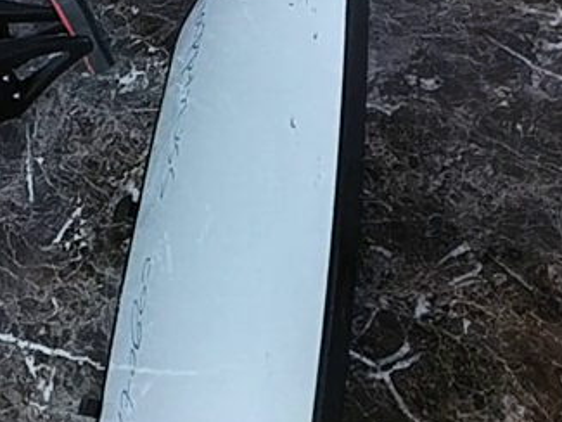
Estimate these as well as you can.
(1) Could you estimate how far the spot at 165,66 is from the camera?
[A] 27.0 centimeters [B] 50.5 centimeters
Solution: B
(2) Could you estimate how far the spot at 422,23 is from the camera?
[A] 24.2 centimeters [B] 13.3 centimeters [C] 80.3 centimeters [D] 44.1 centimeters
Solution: D
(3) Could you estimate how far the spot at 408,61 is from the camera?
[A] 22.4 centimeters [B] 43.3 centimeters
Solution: B
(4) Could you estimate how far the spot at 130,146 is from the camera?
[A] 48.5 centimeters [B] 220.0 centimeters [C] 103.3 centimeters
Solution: A
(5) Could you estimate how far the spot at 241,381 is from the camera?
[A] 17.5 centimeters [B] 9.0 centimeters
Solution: A
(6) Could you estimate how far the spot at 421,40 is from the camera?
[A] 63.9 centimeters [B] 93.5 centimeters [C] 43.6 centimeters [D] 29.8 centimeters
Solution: C
